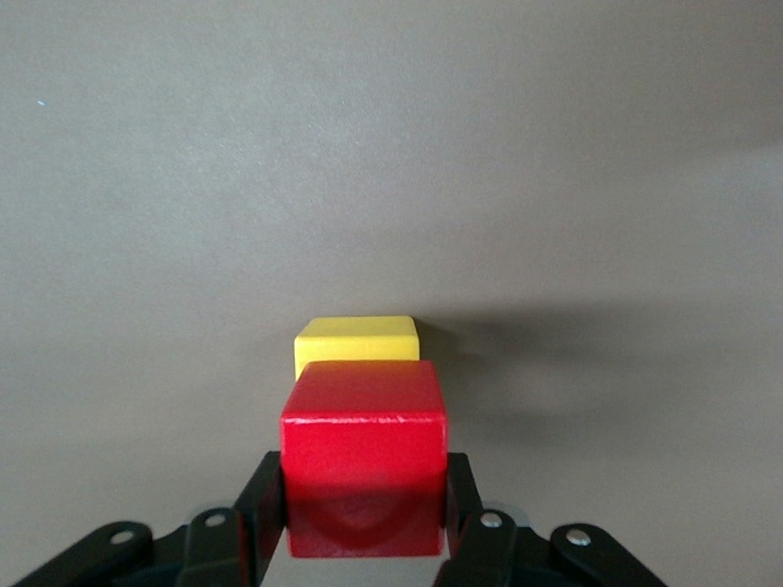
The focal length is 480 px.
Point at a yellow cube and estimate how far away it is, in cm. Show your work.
Location: (356, 343)
Opposite edges: (294, 350), (416, 331)
Size in the image = √((416 - 294)² + (350 - 331)²) = 123 px
True size ≈ 5.0 cm
Distance = focal length × true size / size in the image = 480 × 5.0 / 123 = 19.5 cm
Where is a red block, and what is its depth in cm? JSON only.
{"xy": [363, 445], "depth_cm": 14.5}
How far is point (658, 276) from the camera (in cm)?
23.1
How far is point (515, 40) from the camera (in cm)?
21.4
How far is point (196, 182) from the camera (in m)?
0.223
